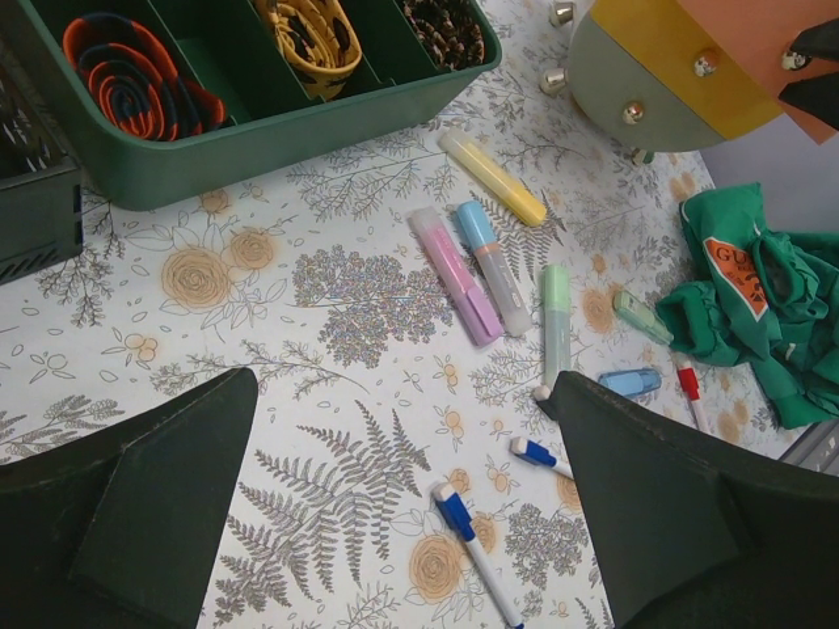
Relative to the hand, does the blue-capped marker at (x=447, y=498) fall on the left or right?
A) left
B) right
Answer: B
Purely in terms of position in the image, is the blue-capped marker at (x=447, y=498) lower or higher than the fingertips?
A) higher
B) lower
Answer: B
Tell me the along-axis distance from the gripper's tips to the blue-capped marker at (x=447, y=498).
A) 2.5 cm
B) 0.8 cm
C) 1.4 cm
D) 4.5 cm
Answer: D
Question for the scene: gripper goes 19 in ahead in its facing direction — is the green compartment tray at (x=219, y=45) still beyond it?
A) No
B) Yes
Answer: A
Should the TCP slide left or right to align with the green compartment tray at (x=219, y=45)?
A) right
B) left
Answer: B
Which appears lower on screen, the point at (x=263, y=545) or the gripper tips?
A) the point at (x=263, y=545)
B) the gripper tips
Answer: A
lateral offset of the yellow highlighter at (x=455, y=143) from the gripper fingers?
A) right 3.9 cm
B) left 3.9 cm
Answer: A
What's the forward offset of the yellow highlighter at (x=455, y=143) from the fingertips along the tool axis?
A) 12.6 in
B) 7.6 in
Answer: A
